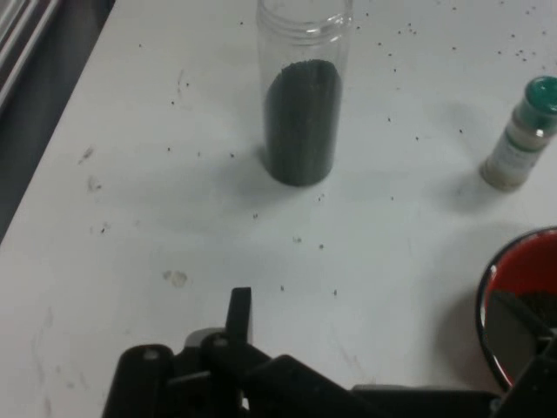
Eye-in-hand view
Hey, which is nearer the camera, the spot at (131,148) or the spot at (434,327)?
the spot at (434,327)

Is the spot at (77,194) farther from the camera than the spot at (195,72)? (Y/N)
N

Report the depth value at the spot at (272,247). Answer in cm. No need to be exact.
45cm

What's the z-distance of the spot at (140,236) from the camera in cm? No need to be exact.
45cm

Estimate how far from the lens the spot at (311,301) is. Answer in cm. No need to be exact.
42cm

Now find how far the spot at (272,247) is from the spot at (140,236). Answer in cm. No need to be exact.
11cm

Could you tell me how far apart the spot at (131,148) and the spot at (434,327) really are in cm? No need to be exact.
31cm

